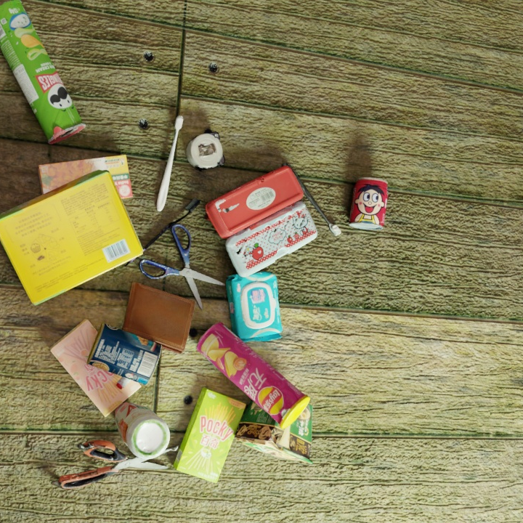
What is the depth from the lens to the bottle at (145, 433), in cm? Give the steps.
Opposite edges: (118, 430), (169, 430)
Real size across the line of sight ≈ 8.5 cm
Size in pixels = 169 − 118 = 51 px
Focal length ≈ 670 px
Depth = focal length × real size / size in pixels = 670 × 8.5 / 51 = 111.7 cm
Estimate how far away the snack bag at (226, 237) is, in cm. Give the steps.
Opposite edges: (204, 213), (246, 227)
Real size across the line of sight ≈ 8.3 cm
Size in pixels = √((246 − 204)² + (227 − 213)²) = 44 px
Depth = focal length × real size / size in pixels = 670 × 8.3 / 44 = 126.4 cm
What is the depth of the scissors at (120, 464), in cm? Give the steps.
Opposite edges: (58, 485), (165, 464)
Real size across the line of sight ≈ 18.8 cm
Size in pixels = √((165 − 58)² + (485 − 464)²) = 109 px
Depth = focal length × real size / size in pixels = 670 × 18.8 / 109 = 115.6 cm
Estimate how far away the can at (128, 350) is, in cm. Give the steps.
Opposite edges: (95, 342), (156, 366)
Real size across the line of sight ≈ 11.2 cm
Size in pixels = √((156 − 95)² + (366 − 342)²) = 66 px
Depth = focal length × real size / size in pixels = 670 × 11.2 / 66 = 113.7 cm
